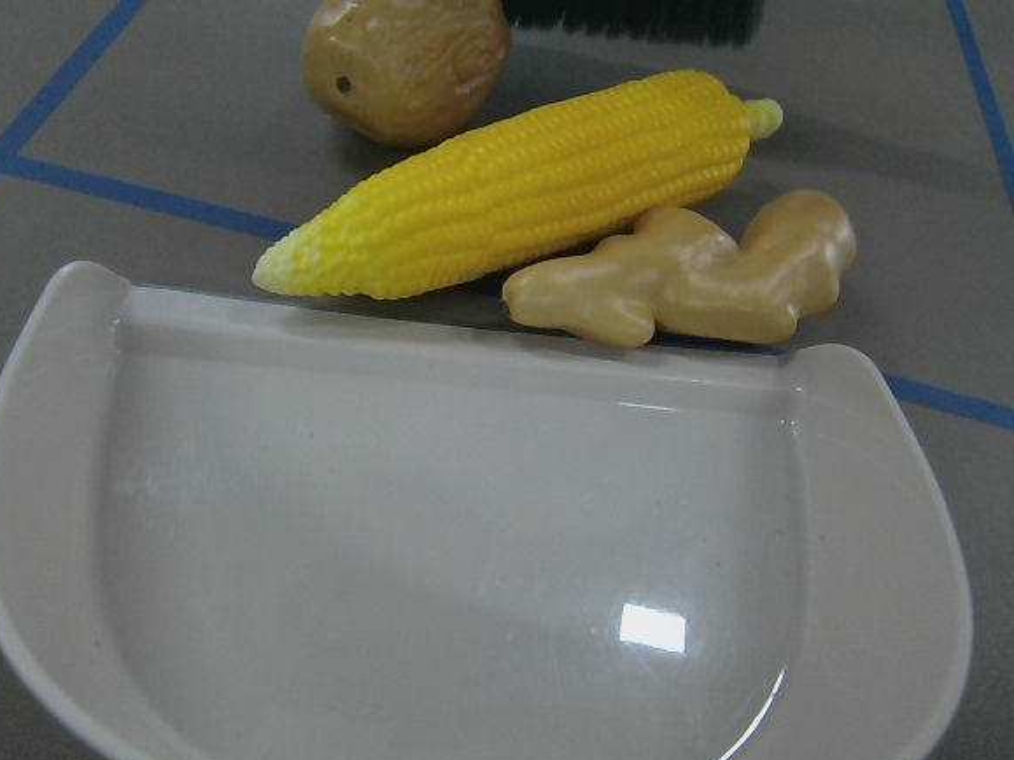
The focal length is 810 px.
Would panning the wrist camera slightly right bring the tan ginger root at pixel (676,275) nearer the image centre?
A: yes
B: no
A
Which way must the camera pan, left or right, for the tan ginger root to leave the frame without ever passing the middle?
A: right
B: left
B
